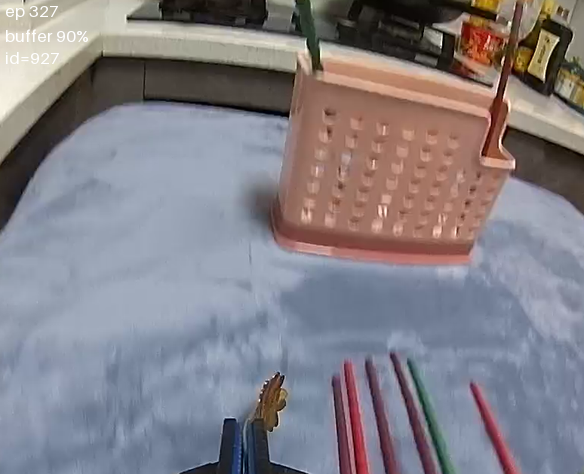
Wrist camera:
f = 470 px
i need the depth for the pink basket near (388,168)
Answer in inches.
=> around 13.3 inches
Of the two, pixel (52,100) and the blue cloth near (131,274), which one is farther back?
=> pixel (52,100)
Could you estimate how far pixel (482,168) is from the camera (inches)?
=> around 13.8 inches
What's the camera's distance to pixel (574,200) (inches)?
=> around 39.9 inches
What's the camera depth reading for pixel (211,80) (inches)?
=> around 30.7 inches
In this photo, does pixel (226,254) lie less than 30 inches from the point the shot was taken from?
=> yes
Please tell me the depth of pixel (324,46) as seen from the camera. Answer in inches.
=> around 32.6 inches
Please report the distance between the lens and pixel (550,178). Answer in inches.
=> around 38.1 inches
